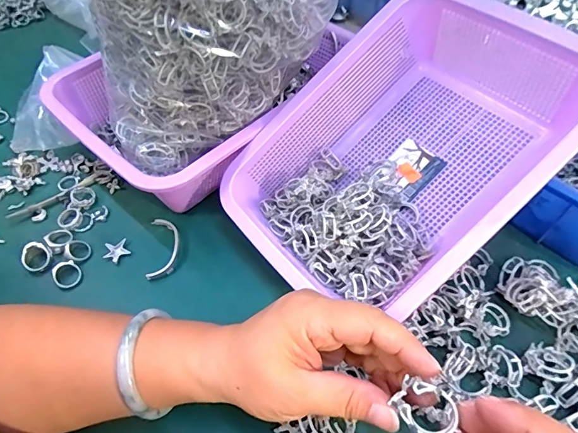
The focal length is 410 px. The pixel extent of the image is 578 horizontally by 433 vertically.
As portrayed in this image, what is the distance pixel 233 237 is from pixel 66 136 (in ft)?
0.76

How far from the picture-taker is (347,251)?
1.054ft

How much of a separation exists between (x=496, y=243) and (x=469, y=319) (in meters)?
0.10

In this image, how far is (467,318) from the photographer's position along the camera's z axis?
33.4 cm

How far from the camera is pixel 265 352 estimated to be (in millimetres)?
219

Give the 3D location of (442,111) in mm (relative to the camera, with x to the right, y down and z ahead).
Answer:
(142, -98, 397)

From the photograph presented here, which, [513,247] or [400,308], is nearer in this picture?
[400,308]

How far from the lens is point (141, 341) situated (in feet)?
0.82

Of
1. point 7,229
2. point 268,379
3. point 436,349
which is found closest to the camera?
point 268,379

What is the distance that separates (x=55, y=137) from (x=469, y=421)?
46.3 cm

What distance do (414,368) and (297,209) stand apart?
180 mm

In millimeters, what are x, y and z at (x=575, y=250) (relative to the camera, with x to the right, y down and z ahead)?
(245, 30, 375)

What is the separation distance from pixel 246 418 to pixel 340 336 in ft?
0.43

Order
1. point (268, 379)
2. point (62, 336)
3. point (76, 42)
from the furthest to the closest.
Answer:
point (76, 42) > point (62, 336) > point (268, 379)

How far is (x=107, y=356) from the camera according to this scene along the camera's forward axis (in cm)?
25.0

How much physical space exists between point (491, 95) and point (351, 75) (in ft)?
0.41

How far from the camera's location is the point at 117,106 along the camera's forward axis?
0.39 m

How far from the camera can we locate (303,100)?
0.36 m

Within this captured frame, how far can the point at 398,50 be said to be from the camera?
0.40m

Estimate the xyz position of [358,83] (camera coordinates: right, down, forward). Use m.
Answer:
(0.064, -0.124, 0.392)

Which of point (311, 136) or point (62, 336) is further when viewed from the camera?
point (311, 136)

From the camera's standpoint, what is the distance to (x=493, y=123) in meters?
0.38

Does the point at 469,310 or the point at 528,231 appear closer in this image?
the point at 469,310
